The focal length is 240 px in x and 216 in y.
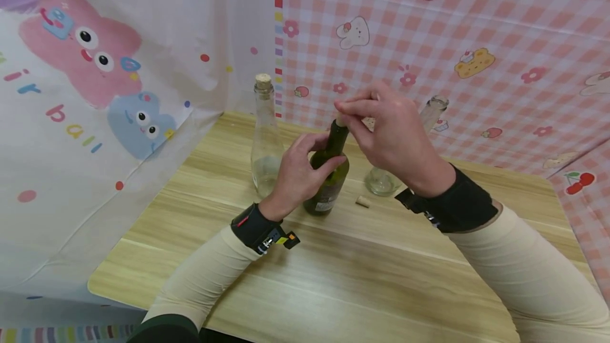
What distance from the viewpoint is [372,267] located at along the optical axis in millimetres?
500

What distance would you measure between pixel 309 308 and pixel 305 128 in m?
0.53

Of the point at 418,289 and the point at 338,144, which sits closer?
the point at 338,144

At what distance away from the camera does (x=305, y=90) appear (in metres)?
0.65

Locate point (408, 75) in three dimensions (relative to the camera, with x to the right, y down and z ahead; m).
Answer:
(0.228, -0.241, 0.540)

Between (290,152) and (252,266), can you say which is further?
(252,266)

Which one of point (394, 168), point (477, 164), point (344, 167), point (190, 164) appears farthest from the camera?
point (477, 164)

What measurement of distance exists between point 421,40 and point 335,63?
0.18 m

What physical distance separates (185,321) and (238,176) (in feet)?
1.25

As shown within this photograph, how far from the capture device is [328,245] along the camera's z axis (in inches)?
20.59

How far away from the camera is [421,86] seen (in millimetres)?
558

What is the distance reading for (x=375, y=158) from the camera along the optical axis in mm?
277

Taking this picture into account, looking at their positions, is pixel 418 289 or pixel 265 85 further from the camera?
pixel 418 289

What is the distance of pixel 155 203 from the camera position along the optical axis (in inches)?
21.62

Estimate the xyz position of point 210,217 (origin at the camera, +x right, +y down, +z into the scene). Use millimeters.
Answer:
(-217, 115, 535)

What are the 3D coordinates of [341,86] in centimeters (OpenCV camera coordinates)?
(8.7, -24.1, 60.8)

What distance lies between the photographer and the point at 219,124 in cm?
72.9

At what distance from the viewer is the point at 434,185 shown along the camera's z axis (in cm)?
25.5

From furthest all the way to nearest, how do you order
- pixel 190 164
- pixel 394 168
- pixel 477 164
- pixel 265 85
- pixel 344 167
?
pixel 477 164 > pixel 190 164 > pixel 344 167 > pixel 265 85 > pixel 394 168

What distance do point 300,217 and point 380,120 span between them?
0.36m

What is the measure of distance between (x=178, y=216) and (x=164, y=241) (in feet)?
0.20

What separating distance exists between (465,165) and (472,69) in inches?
13.15

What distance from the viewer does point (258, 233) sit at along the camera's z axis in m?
0.37
